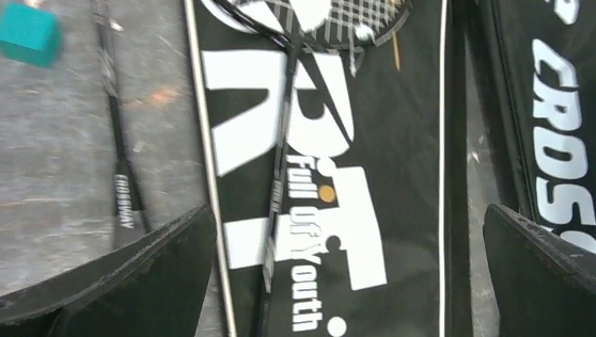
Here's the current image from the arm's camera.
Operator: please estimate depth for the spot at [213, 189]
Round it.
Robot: Close to 29 centimeters.
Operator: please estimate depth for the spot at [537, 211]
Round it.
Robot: Close to 36 centimeters.
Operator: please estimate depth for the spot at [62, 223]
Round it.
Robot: Close to 28 centimeters.
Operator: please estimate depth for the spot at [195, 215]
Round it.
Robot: Close to 14 centimeters.
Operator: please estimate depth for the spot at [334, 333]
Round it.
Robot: Close to 29 centimeters.
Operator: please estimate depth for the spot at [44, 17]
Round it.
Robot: Close to 28 centimeters.
